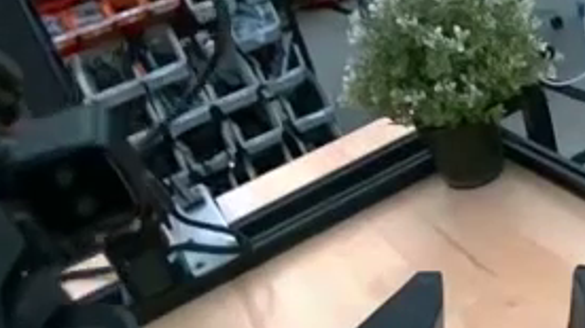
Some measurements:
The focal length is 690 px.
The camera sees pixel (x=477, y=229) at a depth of 0.6 meters.
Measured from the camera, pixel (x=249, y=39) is 2.2 meters away.
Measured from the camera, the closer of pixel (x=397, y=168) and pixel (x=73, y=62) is pixel (x=397, y=168).
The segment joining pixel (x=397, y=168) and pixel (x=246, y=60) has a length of 1.6 meters.
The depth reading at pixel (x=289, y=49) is 2.3 meters.
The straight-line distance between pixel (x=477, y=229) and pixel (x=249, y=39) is 1.7 meters.
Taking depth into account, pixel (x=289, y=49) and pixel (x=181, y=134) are 0.4 meters apart.
